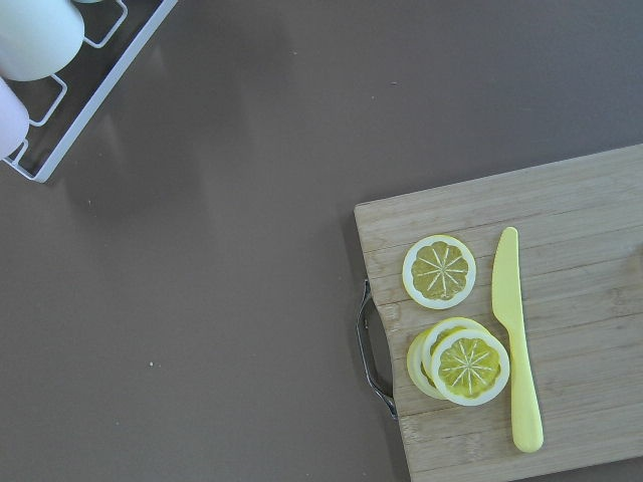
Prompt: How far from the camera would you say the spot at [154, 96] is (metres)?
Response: 0.416

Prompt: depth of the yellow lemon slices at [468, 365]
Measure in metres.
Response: 0.354

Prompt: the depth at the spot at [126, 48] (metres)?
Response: 0.416

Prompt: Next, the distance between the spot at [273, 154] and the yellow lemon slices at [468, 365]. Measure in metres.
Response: 0.234

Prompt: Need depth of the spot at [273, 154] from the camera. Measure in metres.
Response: 0.406

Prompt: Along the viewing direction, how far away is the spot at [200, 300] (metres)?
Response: 0.400

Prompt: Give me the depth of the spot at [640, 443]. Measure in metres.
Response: 0.357

